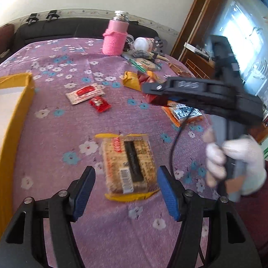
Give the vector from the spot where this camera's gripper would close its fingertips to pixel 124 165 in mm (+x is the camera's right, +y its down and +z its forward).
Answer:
(-3, 2, 23)

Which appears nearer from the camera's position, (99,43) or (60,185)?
(60,185)

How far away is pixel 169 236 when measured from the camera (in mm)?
122

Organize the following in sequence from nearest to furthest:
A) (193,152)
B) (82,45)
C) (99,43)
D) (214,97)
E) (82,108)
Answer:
(214,97) → (82,108) → (193,152) → (82,45) → (99,43)

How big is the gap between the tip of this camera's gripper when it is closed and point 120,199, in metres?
0.041

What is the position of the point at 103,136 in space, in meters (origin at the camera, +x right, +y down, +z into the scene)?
(-0.046, 0.003, 0.189)

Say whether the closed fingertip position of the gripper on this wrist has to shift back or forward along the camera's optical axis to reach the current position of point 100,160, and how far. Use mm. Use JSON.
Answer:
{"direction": "forward", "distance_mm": 35}

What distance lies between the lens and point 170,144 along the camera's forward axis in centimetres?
22.2

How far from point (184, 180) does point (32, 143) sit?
9.43 inches

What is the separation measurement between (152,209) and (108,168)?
0.257 feet

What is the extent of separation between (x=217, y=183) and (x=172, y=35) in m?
1.995

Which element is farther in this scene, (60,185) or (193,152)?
(193,152)

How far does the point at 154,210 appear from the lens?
0.465ft

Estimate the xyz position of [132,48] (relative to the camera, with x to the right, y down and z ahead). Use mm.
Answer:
(0, -407, 506)

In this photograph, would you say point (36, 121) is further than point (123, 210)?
Yes

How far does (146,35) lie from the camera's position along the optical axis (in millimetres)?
1190

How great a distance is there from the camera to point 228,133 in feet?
0.385

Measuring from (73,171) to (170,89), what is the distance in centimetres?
15.0

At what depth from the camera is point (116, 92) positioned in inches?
10.53

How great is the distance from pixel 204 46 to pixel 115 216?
1.713 metres

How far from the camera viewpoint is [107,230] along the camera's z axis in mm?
110

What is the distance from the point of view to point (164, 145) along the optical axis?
21.6cm

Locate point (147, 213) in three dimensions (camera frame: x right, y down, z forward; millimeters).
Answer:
(19, 100, 137)

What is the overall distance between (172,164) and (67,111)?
0.653 feet

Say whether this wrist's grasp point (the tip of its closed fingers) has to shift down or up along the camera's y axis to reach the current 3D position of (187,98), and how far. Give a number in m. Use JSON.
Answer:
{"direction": "up", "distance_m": 0.073}

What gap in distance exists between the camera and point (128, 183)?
0.140 metres

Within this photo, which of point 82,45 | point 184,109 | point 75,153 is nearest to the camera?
point 75,153
